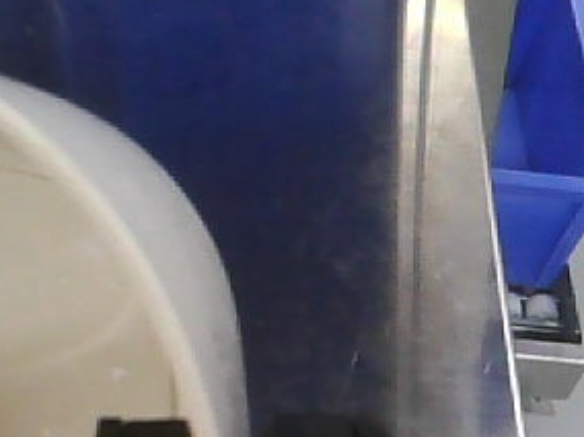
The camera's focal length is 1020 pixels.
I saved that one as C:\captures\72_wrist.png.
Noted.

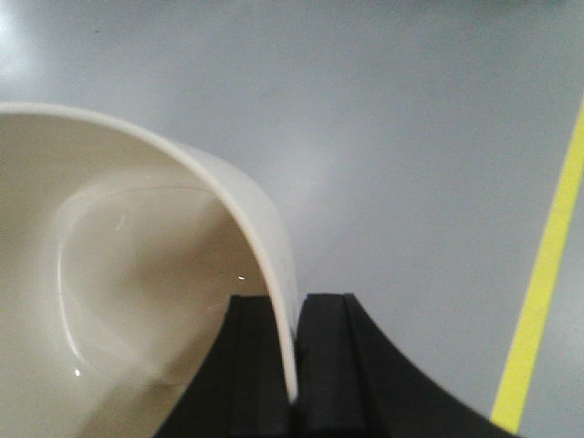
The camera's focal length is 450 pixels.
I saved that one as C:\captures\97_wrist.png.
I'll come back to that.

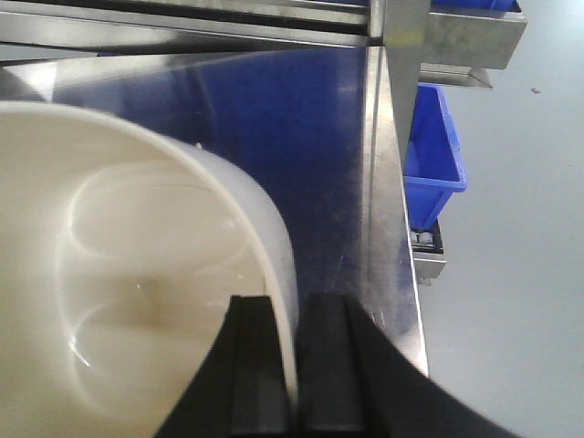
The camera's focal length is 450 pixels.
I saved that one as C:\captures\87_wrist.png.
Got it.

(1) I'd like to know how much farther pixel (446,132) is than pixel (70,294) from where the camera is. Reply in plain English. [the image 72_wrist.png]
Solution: The gap is 25.1 centimeters.
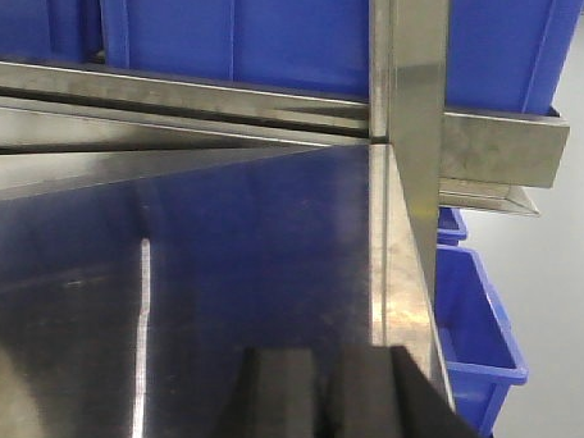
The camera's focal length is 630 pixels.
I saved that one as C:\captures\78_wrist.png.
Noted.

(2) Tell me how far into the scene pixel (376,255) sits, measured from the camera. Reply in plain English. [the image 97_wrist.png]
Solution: I'd estimate 130.1 centimeters.
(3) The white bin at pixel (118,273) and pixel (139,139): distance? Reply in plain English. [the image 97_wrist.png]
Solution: They're about 6.5 centimeters apart.
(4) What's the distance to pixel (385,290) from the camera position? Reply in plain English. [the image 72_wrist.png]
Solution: Somewhere near 36.9 centimeters.
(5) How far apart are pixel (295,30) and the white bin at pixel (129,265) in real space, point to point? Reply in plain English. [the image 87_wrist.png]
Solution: Looks like 45.5 centimeters.
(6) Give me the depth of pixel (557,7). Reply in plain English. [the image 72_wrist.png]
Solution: Estimated at 125.6 centimeters.
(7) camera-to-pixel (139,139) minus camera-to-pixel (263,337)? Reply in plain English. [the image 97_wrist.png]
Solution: 4.3 centimeters farther.
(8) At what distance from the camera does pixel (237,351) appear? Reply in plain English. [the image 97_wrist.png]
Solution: Maybe 9.1 centimeters.
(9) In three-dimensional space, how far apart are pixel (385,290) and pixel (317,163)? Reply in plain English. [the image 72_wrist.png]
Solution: Close to 6.8 centimeters.
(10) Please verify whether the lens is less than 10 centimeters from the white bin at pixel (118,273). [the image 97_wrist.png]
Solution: No
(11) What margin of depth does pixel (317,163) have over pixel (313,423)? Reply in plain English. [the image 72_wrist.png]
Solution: Close to 30.5 centimeters.
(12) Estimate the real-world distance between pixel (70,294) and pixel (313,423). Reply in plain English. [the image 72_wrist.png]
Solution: Around 7.4 centimeters.
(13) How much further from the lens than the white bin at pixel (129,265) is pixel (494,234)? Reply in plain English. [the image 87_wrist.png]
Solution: Pixel (494,234) is 119.9 centimeters farther back.
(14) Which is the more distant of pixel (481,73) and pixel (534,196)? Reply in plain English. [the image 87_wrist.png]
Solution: I'd go with pixel (534,196).
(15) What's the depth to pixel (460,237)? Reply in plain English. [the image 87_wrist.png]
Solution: About 137.1 centimeters.
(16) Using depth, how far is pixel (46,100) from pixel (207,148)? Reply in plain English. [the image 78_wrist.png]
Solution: approx 16.0 centimeters
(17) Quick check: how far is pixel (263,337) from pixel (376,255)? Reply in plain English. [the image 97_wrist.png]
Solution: Looks like 123.8 centimeters.
